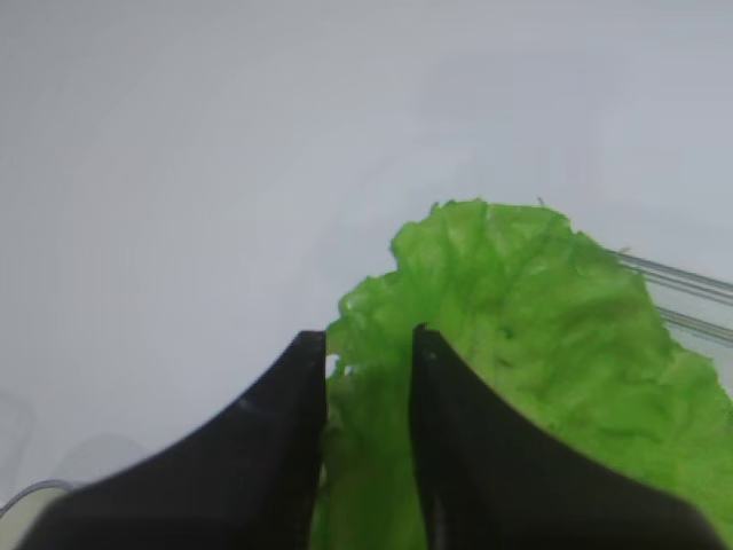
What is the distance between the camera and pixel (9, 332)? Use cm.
About 31.4 cm
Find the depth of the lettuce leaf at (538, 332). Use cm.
About 15.4 cm
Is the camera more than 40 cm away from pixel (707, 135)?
No
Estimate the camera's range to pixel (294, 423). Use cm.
About 8.2 cm
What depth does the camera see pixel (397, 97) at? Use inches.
About 12.0 in
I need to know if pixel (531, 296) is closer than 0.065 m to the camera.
No
